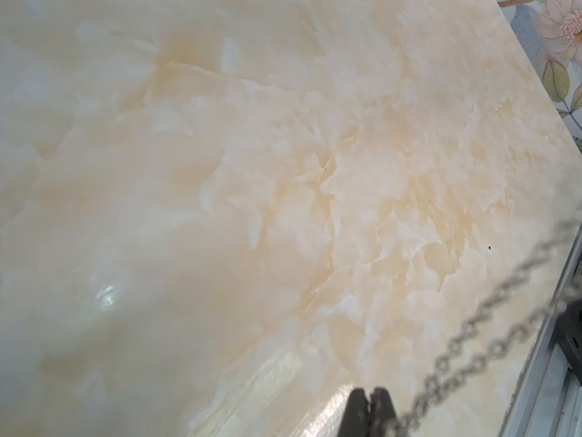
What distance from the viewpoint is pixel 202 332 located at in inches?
6.58

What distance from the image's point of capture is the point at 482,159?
0.326m

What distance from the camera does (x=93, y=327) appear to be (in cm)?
15.2

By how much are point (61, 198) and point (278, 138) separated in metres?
0.103

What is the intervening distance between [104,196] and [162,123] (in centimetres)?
4.1

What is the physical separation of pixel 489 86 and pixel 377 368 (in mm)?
343

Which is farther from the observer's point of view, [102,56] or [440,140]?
[440,140]

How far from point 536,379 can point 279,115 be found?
270mm

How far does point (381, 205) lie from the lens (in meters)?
0.240

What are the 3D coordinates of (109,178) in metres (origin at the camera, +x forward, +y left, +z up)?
(0.170, 0.071, 0.016)

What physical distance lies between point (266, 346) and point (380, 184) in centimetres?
12.6

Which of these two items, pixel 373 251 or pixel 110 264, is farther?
pixel 373 251

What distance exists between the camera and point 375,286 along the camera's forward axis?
21.7 centimetres

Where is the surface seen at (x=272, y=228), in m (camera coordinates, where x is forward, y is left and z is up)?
(0.198, 0.007, -0.004)

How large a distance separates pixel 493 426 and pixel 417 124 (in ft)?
0.699

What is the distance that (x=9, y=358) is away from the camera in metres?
0.140

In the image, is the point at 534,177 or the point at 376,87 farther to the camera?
the point at 534,177

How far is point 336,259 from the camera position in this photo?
0.210 meters

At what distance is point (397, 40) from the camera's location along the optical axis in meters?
0.316

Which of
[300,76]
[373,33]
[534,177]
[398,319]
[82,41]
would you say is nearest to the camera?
[82,41]

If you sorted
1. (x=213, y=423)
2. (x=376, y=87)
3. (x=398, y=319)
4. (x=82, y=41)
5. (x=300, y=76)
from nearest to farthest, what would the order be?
(x=213, y=423) < (x=82, y=41) < (x=398, y=319) < (x=300, y=76) < (x=376, y=87)

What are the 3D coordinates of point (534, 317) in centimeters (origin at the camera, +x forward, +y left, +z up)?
(28.8, -21.1, -8.1)

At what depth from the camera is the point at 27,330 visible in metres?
0.144
